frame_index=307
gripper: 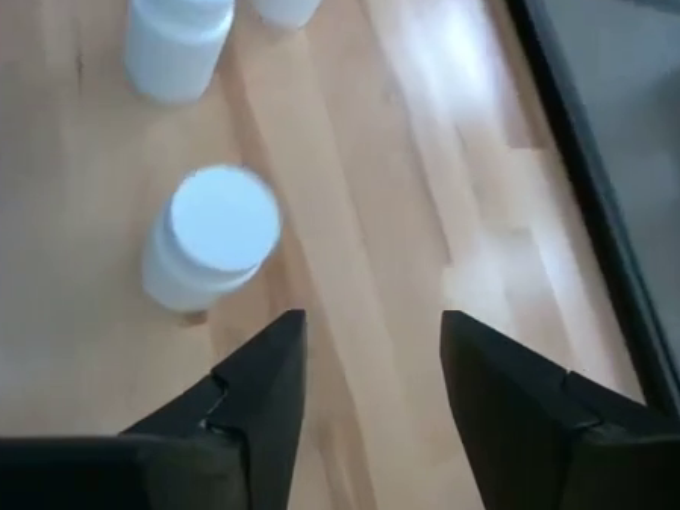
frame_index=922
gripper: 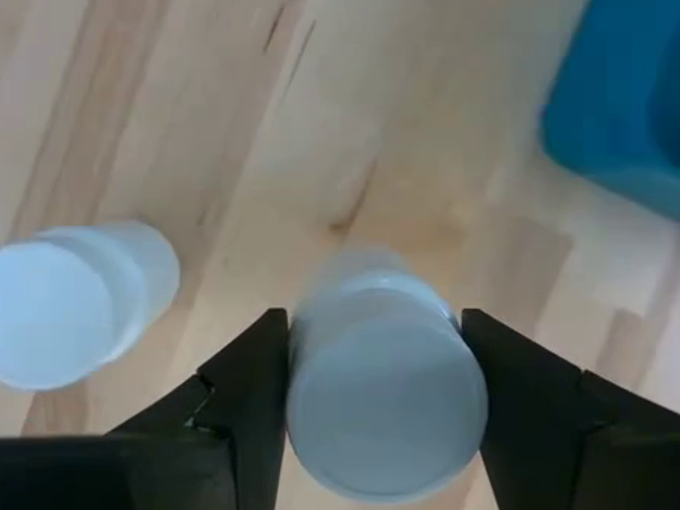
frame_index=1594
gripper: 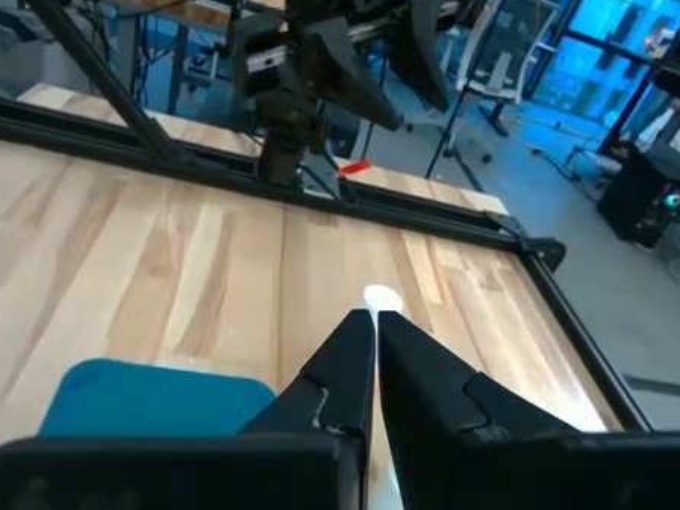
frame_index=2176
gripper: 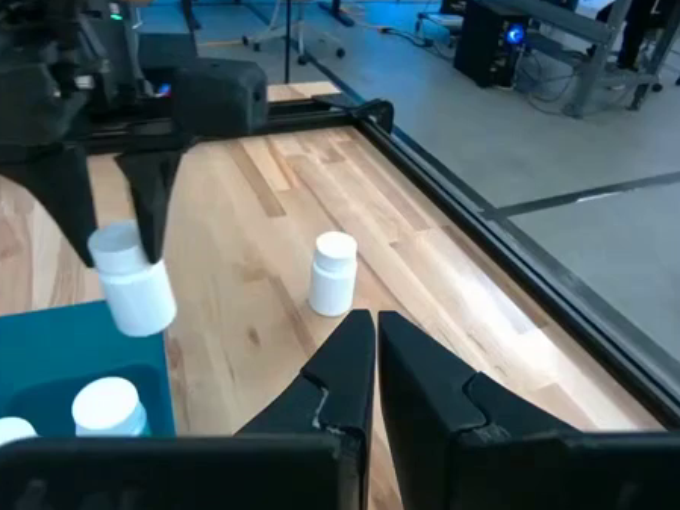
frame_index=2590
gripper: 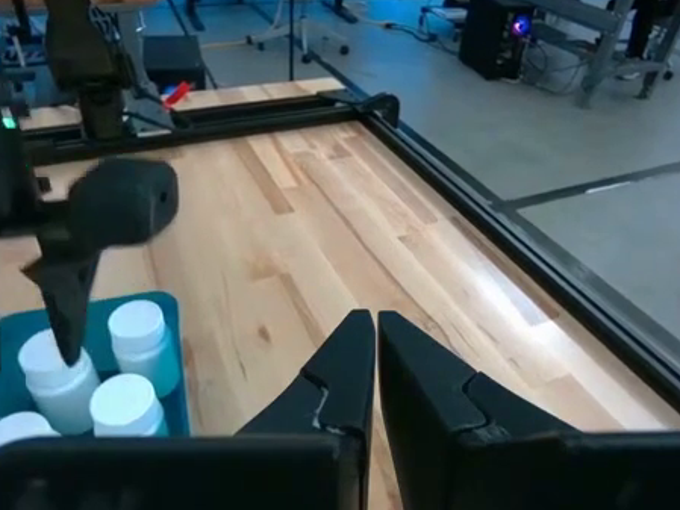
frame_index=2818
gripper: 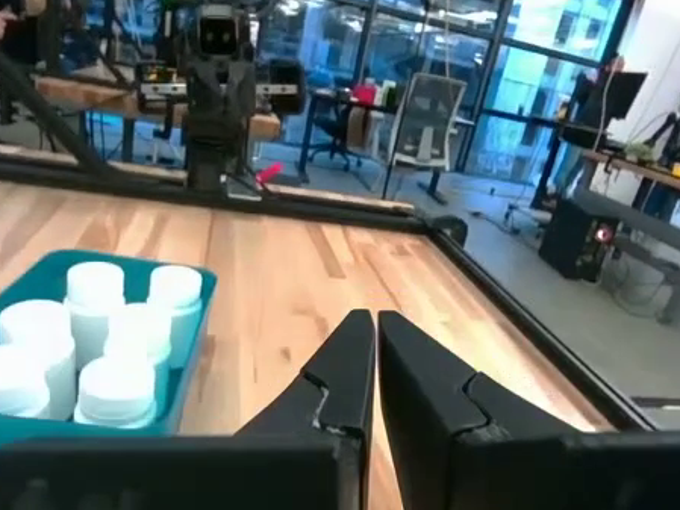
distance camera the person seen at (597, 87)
397.1 cm
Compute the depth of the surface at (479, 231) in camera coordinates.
414.4 cm
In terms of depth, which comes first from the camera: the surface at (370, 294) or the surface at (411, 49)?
The surface at (370, 294)
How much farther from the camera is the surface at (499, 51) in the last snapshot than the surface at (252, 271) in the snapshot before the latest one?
441.4 cm
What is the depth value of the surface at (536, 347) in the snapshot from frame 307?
29.8 cm
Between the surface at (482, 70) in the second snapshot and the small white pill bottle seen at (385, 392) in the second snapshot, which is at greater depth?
The surface at (482, 70) in the second snapshot
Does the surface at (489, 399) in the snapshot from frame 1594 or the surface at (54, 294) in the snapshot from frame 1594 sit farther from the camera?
The surface at (54, 294) in the snapshot from frame 1594
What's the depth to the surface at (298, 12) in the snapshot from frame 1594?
30.6 cm
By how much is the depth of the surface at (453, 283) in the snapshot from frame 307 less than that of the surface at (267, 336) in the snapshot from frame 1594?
16.4 cm
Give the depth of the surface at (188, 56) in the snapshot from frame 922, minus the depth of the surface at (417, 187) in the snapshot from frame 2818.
-497.1 cm
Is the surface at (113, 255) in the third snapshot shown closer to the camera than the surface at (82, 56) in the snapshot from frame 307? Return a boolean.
False
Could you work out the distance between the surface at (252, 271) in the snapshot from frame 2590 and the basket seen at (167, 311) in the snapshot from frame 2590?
13.3 cm
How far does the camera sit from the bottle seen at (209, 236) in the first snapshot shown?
15.4 cm
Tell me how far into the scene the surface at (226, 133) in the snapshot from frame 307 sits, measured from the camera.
24.2 cm
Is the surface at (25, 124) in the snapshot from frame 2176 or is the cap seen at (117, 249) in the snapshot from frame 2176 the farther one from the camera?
The cap seen at (117, 249) in the snapshot from frame 2176
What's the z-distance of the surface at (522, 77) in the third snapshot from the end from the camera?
357.1 cm
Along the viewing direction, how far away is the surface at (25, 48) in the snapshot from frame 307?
20.9 cm
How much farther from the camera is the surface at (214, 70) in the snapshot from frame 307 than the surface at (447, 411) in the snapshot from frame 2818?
18.4 cm
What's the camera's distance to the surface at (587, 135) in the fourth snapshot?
299.9 cm
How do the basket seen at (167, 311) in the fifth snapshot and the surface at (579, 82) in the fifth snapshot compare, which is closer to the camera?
The basket seen at (167, 311) in the fifth snapshot
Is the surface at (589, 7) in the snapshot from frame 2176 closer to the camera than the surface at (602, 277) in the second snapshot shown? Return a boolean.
False
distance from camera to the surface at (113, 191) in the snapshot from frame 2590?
22.5 cm
